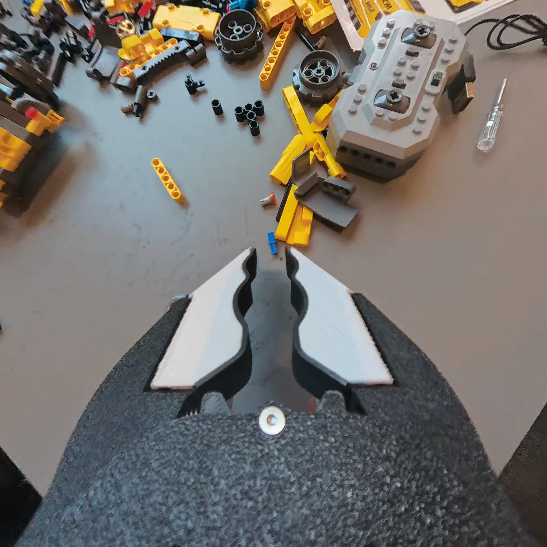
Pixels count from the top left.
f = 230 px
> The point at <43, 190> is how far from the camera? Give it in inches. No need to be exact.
7
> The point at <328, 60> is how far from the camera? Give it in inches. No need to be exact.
7
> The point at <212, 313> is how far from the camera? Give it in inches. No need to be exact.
3
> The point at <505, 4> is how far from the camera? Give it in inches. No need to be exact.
7
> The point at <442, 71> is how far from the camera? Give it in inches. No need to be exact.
5
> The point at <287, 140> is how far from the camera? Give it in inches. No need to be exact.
7
